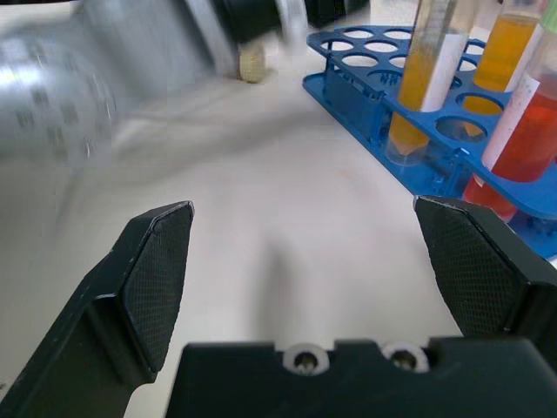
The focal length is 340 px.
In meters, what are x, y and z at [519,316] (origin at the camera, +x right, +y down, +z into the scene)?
(0.045, 0.020, 0.063)

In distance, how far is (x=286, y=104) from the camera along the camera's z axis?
29.1 cm

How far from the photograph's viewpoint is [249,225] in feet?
0.622

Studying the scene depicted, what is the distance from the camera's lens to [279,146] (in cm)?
24.7

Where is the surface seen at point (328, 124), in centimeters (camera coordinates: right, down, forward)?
(4.3, -6.6, 27.1)

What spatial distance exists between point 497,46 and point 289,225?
6.84 inches

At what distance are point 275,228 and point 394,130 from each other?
0.106 metres

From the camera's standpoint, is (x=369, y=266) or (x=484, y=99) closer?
(x=369, y=266)

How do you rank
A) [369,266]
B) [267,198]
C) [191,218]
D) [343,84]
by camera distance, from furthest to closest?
[343,84] > [267,198] > [369,266] > [191,218]

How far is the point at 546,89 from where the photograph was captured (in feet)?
0.438

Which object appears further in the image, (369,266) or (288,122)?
(288,122)

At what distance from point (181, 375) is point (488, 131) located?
8.18 inches

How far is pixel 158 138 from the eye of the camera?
0.251m

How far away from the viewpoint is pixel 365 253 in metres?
0.178

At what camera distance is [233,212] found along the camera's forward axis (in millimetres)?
197

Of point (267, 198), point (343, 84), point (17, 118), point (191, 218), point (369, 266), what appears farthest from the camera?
point (343, 84)

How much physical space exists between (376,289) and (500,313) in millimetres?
98

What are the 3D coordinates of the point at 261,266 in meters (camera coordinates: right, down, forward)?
(-0.006, 0.029, 0.171)

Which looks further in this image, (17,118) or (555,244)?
(555,244)

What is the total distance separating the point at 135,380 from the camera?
68 millimetres

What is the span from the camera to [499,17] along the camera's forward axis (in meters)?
0.206

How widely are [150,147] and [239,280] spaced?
0.130m

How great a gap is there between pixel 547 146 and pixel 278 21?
0.429 ft
